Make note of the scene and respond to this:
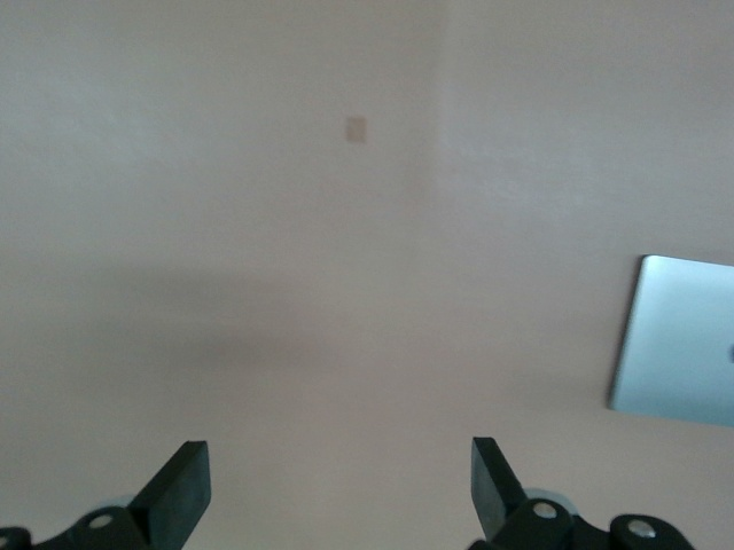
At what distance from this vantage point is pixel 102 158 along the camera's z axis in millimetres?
540

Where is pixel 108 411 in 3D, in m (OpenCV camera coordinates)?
(-0.349, 0.176, 0.586)

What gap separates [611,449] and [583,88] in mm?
471

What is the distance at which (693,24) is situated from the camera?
52.2cm

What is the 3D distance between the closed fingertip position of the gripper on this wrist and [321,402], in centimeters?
43.6

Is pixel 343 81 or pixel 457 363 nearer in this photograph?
pixel 343 81

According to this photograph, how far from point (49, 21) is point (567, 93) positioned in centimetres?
61.7

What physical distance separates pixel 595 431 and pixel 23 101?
0.835 m

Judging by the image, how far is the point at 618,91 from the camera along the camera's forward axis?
53.2cm

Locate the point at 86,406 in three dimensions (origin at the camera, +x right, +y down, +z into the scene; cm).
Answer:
(-37.7, 16.8, 58.5)

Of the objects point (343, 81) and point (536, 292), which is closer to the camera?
point (343, 81)

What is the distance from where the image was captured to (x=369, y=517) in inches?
24.01

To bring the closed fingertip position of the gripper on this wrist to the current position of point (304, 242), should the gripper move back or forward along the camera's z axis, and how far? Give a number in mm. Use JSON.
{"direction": "forward", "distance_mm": 391}

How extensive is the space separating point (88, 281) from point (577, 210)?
623 mm

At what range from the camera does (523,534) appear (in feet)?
0.315

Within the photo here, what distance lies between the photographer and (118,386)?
1.907 ft

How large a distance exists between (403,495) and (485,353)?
0.227 m

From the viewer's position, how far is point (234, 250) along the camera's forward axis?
55.7 cm

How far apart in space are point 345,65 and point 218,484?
567mm

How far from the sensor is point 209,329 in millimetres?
571

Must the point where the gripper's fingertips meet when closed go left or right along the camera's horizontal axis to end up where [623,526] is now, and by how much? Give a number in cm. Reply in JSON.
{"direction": "right", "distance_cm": 6.6}

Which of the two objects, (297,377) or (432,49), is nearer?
(432,49)

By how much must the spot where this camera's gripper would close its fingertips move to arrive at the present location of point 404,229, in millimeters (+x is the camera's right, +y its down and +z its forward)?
(52, -125, 390)

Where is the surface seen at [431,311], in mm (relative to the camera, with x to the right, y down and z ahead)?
(78, 40, 569)

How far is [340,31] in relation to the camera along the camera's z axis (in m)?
0.520
